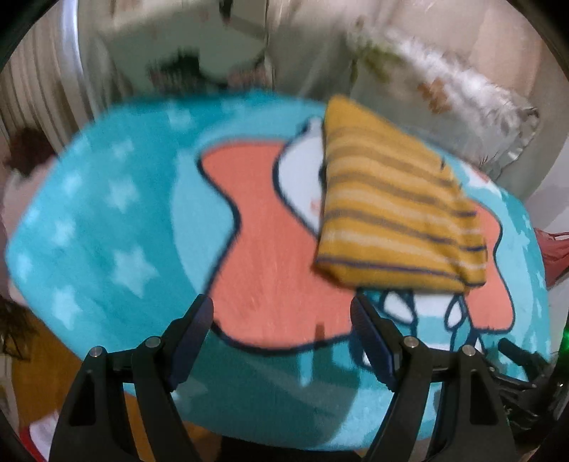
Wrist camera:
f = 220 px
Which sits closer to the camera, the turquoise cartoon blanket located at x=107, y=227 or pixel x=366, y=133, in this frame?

The turquoise cartoon blanket located at x=107, y=227.

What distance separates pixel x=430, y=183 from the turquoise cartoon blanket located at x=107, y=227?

About 15.1 inches.

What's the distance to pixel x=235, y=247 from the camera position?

About 7.9 inches.

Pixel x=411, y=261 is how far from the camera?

About 7.1 inches.

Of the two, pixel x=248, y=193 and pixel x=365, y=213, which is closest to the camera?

Pixel x=365, y=213.

